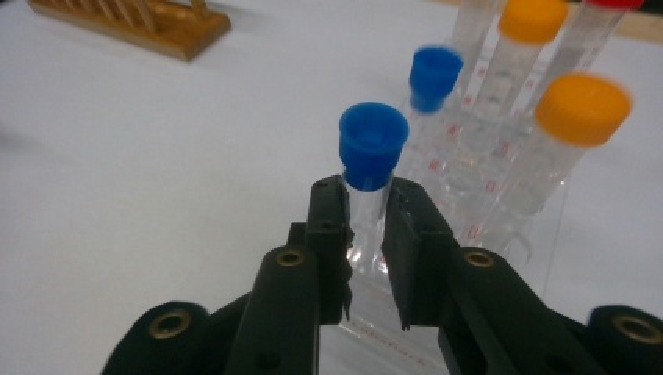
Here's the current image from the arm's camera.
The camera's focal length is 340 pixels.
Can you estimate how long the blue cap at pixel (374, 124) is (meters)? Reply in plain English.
It measures roughly 0.019m.
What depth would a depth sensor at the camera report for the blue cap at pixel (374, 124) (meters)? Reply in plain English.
It's roughly 0.071m from the lens.
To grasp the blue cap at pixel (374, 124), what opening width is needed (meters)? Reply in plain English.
roughly 0.012m
